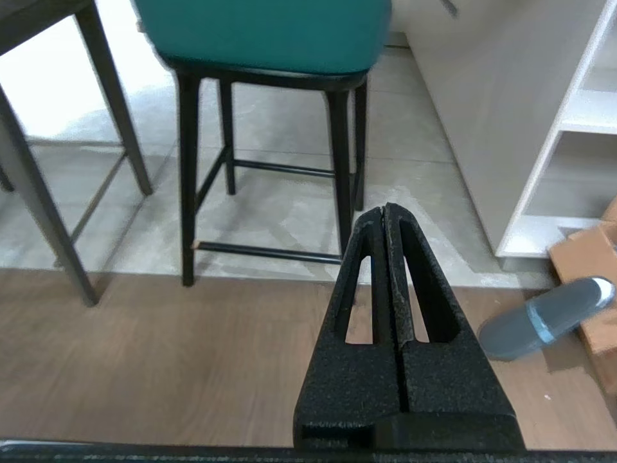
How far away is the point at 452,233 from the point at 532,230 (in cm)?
23.1

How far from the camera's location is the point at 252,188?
1328 mm

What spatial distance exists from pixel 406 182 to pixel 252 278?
25.04 inches

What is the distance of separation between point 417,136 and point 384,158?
0.747 ft

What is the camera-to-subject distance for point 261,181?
1.36 m

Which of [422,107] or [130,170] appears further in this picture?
[422,107]

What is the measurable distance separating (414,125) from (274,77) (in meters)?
1.14

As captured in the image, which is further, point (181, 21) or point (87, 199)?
point (87, 199)

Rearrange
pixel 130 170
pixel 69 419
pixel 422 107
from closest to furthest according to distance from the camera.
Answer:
pixel 69 419 < pixel 130 170 < pixel 422 107

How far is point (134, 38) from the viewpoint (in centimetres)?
227.3

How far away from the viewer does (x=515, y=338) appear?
0.83 meters

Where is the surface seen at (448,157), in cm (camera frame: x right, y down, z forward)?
(52.1, -27.4, 149.4)

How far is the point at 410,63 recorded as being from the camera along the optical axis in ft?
6.99

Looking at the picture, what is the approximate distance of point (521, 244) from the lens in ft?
3.17

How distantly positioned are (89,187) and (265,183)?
52.0cm

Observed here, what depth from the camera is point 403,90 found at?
1.89 meters

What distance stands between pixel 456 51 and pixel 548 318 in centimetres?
96.5

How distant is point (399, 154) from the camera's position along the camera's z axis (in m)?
1.50

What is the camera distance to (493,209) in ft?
3.27

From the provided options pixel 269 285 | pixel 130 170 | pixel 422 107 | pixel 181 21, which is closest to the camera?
pixel 181 21

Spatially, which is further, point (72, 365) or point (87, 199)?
point (87, 199)

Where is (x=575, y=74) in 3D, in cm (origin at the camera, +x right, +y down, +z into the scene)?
(46.5, -27.4, 67.3)

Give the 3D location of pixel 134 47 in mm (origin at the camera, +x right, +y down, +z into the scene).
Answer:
(-866, -923, 2162)
